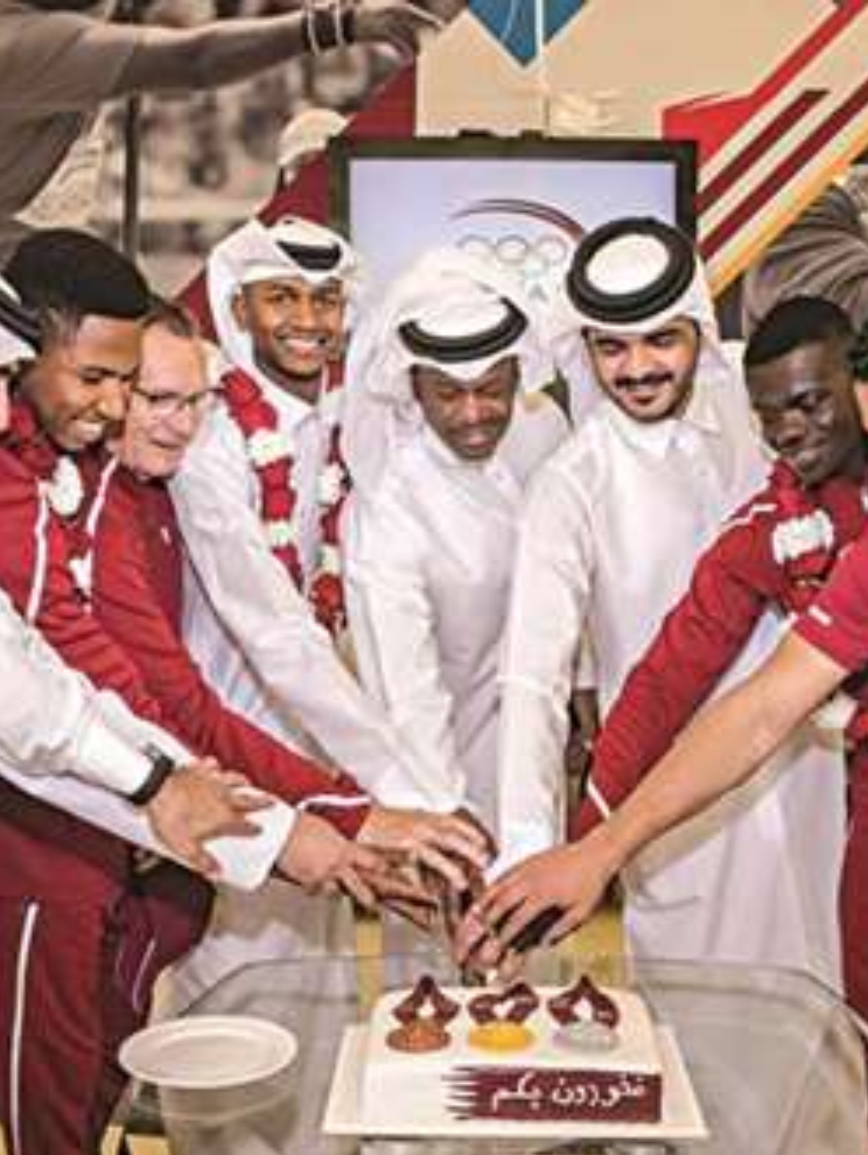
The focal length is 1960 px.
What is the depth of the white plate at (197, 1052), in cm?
251.6
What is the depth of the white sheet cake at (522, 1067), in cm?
233.2
